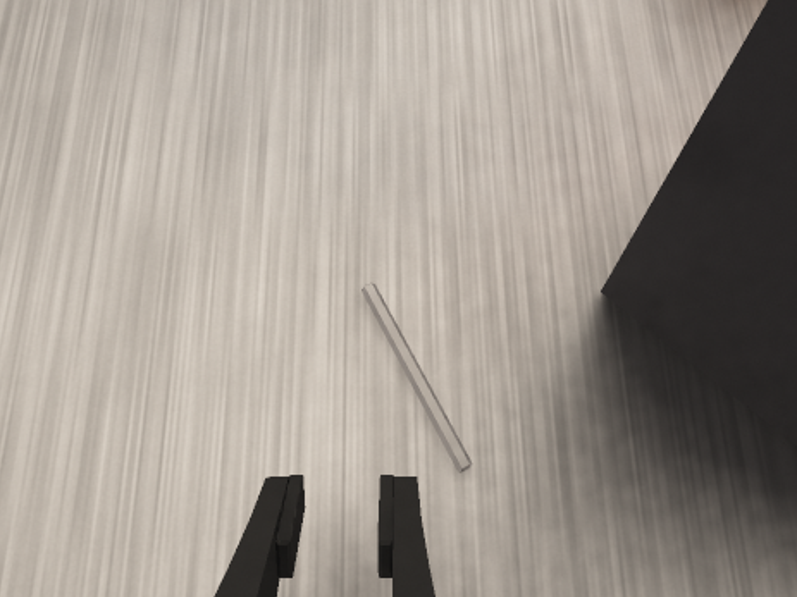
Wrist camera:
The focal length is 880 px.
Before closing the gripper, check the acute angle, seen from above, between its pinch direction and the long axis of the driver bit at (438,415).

around 63°

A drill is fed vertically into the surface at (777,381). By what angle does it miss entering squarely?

around 90°

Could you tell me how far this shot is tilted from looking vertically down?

around 22°

